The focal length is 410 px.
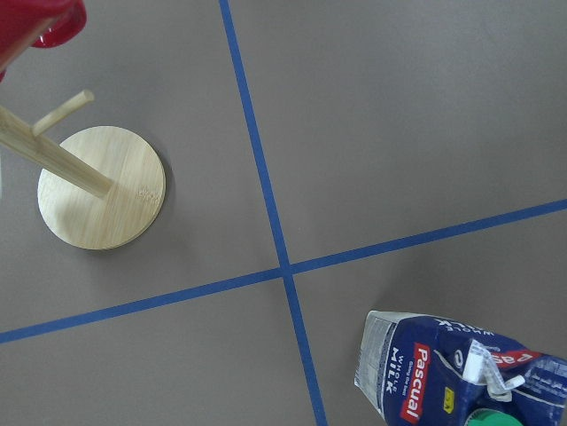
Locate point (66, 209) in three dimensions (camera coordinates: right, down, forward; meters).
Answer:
(-0.217, -0.006, 0.411)

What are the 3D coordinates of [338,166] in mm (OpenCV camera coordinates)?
(57, -51, 429)

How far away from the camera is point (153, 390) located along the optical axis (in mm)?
390

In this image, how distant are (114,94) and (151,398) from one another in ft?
1.029

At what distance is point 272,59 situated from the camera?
1.482ft

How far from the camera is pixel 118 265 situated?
41.2cm

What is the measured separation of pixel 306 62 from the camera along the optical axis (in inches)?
17.76

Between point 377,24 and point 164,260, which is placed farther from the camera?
point 377,24

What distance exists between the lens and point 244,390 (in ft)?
1.279

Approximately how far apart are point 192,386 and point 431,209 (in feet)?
0.958

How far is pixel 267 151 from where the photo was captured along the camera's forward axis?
1.419ft

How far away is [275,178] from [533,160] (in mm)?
269

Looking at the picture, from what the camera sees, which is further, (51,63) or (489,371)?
(51,63)

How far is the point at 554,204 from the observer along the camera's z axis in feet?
1.377

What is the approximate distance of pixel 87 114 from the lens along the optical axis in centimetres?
44.2

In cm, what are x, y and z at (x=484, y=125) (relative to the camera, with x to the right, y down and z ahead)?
(21.2, -9.5, 43.6)

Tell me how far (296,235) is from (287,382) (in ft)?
0.460

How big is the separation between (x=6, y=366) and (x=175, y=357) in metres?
0.164

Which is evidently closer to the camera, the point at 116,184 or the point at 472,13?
the point at 116,184

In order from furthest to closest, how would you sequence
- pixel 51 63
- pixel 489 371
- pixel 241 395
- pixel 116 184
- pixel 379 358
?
pixel 51 63 → pixel 116 184 → pixel 241 395 → pixel 379 358 → pixel 489 371

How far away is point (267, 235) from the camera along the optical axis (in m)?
0.416

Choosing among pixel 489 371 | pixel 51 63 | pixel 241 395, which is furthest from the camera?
pixel 51 63

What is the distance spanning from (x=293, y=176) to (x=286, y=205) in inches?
1.25
